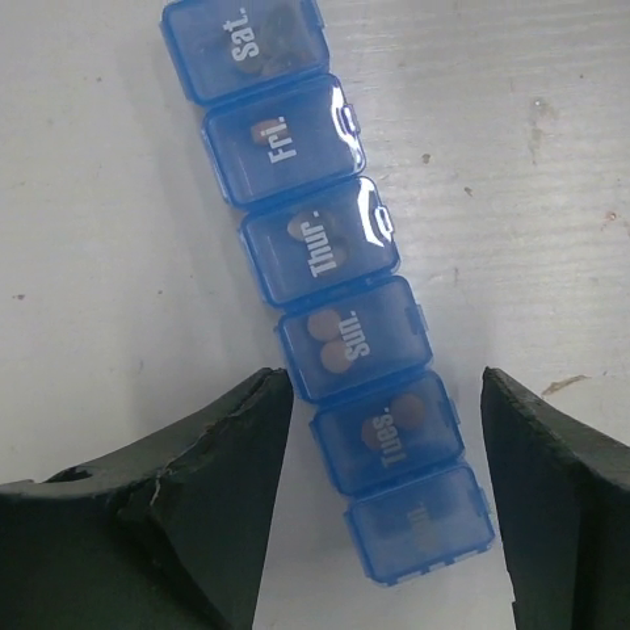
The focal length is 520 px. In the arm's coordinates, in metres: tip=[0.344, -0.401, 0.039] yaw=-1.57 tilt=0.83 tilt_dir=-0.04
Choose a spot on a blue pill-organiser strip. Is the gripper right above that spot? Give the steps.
Blue pill-organiser strip: pixel (250, 58)
Going straight down, the gripper lands at: (384, 382)
Offset right in the image ≈ -0.035 m
Offset up in the image ≈ 0.086 m
Image right, in the arm's axes = (cos(yaw), sin(yaw)) = (cos(-1.57), sin(-1.57)) = (0.001, -1.000)
Image up, in the arm's axes = (-sin(yaw), cos(yaw)) = (1.000, 0.001)
Move = offset right × image right + offset up × image up = -0.035 × (0.001, -1.000) + 0.086 × (1.000, 0.001) = (0.086, 0.035) m
New position = tip + move = (0.344, -0.401) + (0.086, 0.035) = (0.430, -0.366) m
Distance to move = √(0.086² + 0.035²) = 0.093 m
Lined up (within 0.02 m)? 0.093 ≥ 0.02, so no
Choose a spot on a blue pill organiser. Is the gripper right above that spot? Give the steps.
Blue pill organiser: pixel (323, 242)
Going straight down, the gripper lands at: (384, 382)
Offset right in the image ≈ -0.017 m
Offset up in the image ≈ 0.039 m
Image right, in the arm's axes = (cos(yaw), sin(yaw)) = (cos(-1.57), sin(-1.57)) = (0.001, -1.000)
Image up, in the arm's axes = (-sin(yaw), cos(yaw)) = (1.000, 0.001)
Move = offset right × image right + offset up × image up = -0.017 × (0.001, -1.000) + 0.039 × (1.000, 0.001) = (0.039, 0.017) m
New position = tip + move = (0.344, -0.401) + (0.039, 0.017) = (0.383, -0.384) m
Distance to move = √(0.039² + 0.017²) = 0.043 m
Lined up (within 0.02 m)? 0.043 ≥ 0.02, so no
